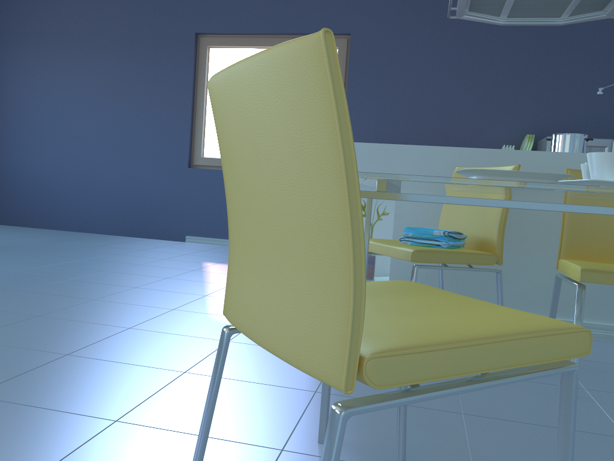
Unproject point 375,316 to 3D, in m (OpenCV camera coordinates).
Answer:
(0.10, 0.12, 0.75)

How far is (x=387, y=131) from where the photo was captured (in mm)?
4653

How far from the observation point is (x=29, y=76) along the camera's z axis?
5.40 m

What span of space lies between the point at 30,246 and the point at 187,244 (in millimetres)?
1331

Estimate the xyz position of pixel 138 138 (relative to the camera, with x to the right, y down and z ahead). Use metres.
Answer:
(-1.63, -0.89, 5.17)

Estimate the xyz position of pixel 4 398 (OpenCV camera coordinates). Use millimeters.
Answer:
(-725, 403, 1275)

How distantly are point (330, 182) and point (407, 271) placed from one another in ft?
6.60

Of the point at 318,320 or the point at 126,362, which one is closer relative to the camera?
the point at 318,320

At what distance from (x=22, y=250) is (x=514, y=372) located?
386 cm

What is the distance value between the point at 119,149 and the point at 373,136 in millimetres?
2489

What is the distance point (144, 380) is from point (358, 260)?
3.58ft

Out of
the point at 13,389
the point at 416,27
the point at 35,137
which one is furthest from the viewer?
the point at 35,137

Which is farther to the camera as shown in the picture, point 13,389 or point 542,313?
point 542,313

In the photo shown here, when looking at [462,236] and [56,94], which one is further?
[56,94]

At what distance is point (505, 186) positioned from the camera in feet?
3.37

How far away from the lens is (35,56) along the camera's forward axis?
5.37 metres

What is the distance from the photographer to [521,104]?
14.5 ft

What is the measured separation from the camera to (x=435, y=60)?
454 cm

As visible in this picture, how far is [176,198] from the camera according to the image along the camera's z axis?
512cm

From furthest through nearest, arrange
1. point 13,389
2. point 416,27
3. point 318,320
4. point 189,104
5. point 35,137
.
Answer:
point 35,137 > point 189,104 > point 416,27 > point 13,389 > point 318,320

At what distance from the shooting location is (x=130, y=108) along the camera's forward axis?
204 inches

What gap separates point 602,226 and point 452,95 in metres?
2.88

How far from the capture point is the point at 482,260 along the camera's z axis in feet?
6.18
